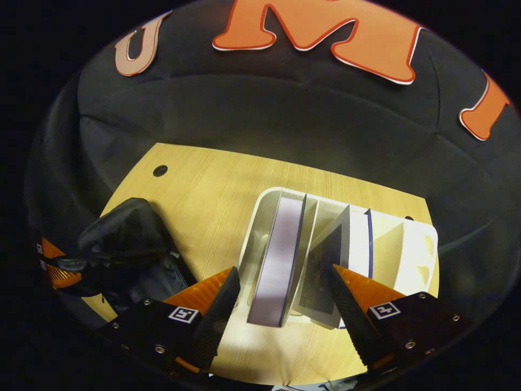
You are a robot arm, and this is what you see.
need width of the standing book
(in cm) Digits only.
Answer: 2.9
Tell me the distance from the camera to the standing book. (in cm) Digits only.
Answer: 14.9
